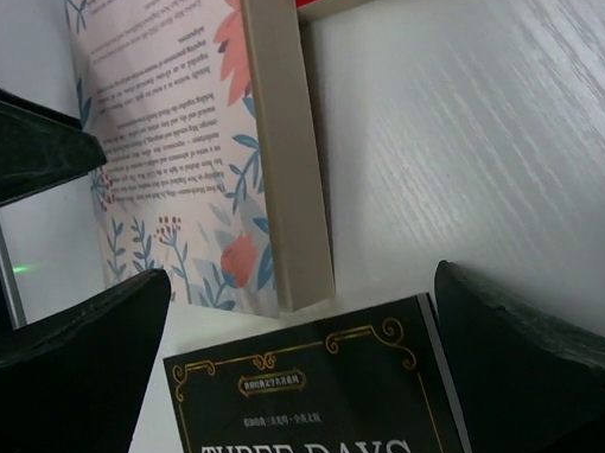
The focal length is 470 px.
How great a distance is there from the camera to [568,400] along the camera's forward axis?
0.232 ft

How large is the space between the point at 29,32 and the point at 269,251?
0.957 feet

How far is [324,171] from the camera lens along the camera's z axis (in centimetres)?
17.4

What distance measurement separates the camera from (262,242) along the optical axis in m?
0.155

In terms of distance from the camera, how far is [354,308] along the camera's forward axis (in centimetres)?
16.8

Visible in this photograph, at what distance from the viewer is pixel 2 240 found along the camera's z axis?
1.280 ft

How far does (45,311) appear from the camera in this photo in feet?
1.091

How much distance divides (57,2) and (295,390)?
28.6 centimetres

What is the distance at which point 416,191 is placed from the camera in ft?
0.496

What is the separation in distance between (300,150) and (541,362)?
0.102 m

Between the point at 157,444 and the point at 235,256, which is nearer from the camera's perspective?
the point at 235,256

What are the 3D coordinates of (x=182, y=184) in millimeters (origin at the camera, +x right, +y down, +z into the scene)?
(-46, -16, 182)

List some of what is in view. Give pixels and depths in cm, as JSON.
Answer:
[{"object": "pinkish book", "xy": [163, 119], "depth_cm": 18.5}, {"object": "dark book", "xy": [316, 427], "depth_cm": 17.3}]

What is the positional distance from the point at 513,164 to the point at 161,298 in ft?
0.364

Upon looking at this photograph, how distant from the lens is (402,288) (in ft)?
0.512

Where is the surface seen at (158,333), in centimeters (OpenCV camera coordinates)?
(-4.2, 3.2, 14.0)

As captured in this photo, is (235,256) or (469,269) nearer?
(469,269)

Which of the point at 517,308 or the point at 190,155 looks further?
the point at 190,155
